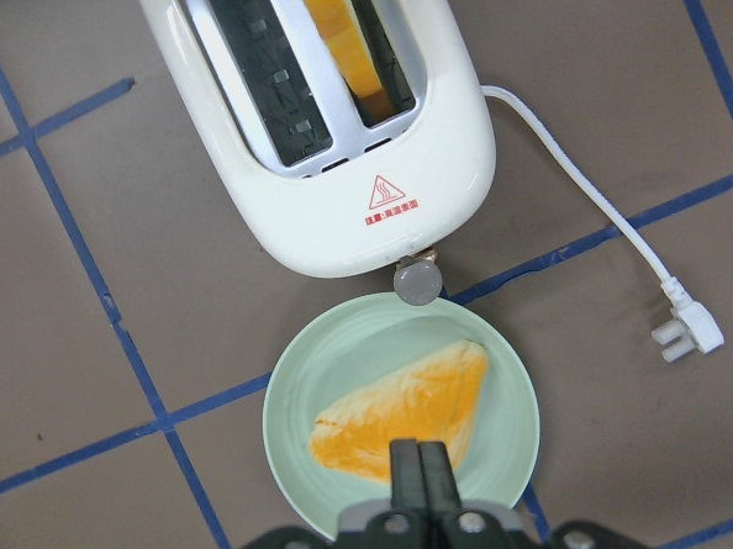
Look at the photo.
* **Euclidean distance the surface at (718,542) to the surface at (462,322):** 10 in
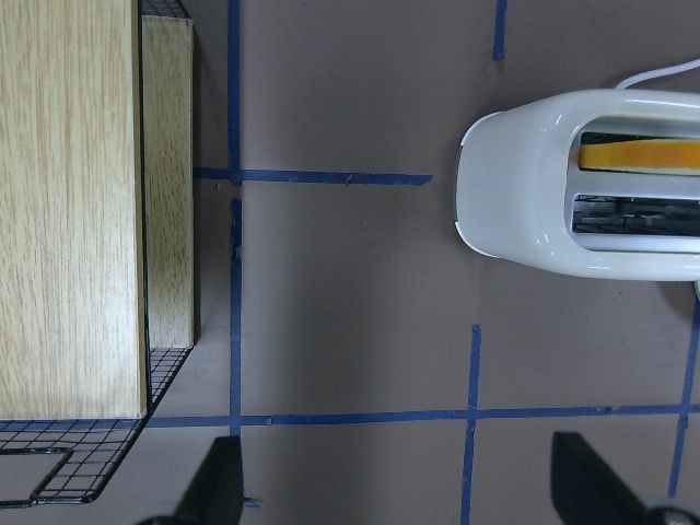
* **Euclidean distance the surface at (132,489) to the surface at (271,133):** 14 in
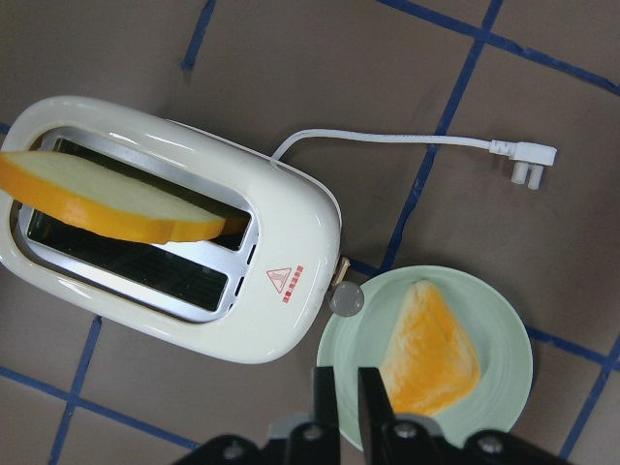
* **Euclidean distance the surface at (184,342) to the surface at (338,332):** 7 in
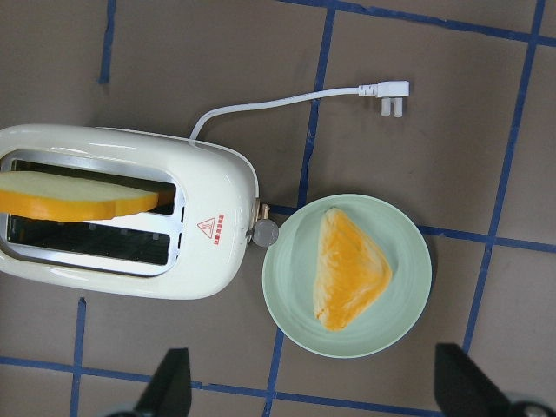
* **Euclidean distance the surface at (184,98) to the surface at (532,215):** 17 in
